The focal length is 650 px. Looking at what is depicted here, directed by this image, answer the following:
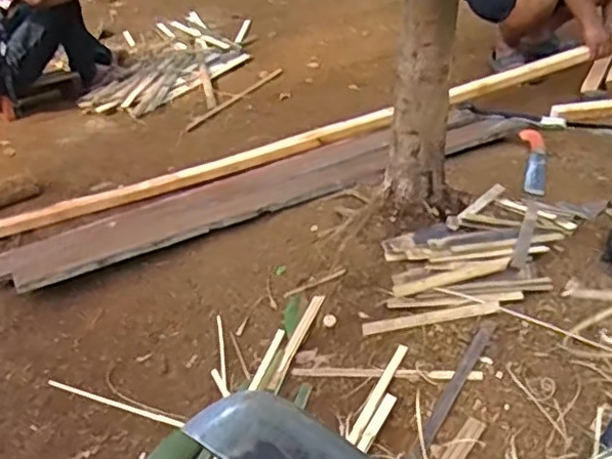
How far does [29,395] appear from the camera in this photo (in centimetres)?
122.4

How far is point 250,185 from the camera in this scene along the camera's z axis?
1738mm

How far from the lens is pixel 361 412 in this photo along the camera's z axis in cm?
106.7

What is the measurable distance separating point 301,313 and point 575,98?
5.052ft

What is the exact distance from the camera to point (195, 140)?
2.236 meters

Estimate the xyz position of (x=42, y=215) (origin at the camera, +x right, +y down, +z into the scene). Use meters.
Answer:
(-0.754, -0.040, 1.822)

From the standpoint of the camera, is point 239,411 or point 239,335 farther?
point 239,335

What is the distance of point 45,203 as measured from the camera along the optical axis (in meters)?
1.887

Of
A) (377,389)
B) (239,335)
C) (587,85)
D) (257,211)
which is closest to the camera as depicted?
(377,389)

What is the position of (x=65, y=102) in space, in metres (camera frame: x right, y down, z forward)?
(-0.966, -0.507, 2.572)

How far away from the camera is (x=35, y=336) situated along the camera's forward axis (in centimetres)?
137.2

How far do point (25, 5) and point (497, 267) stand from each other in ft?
6.249

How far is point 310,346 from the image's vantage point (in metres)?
1.224

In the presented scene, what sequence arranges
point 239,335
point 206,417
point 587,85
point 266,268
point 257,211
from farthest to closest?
point 587,85 > point 257,211 > point 266,268 > point 239,335 > point 206,417

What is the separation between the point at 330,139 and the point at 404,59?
80.6cm

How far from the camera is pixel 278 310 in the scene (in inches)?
52.05

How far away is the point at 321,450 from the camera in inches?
9.84

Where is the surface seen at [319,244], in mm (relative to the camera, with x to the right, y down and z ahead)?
(30, 34, 1468)

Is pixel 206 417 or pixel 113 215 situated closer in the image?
pixel 206 417

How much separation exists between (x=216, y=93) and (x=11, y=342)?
1.526 metres

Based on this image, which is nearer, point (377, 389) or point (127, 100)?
point (377, 389)

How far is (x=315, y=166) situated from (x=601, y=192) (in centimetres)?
75.2

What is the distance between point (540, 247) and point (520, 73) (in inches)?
47.30
